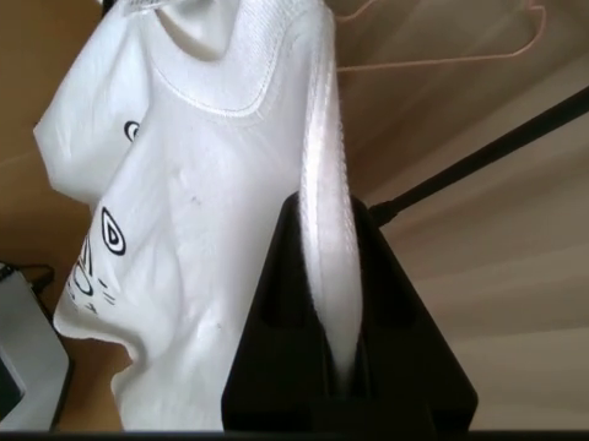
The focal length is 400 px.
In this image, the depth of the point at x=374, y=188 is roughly 36 in.
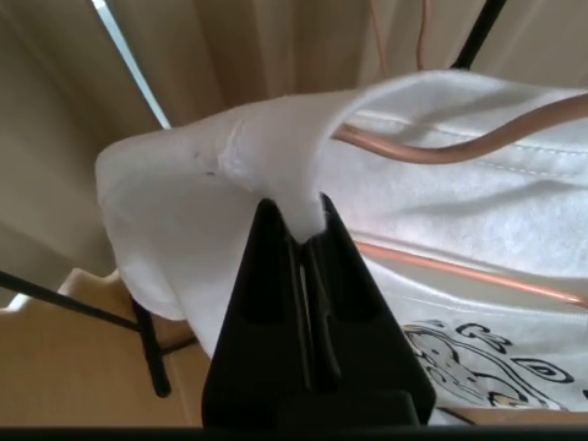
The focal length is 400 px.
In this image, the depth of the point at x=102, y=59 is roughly 22 in.
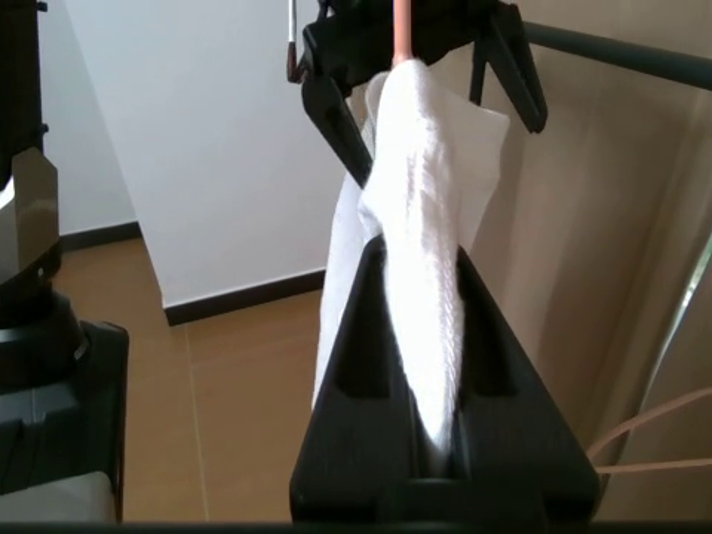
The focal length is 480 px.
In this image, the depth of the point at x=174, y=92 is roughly 65 in.
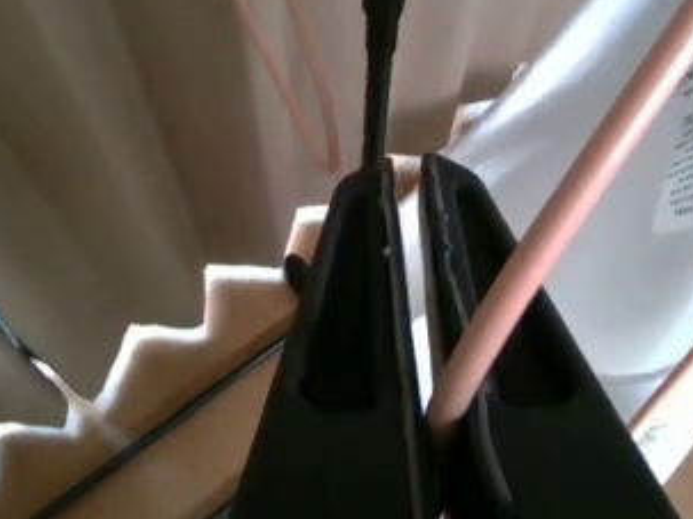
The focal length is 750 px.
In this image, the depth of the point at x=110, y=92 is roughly 31 in.
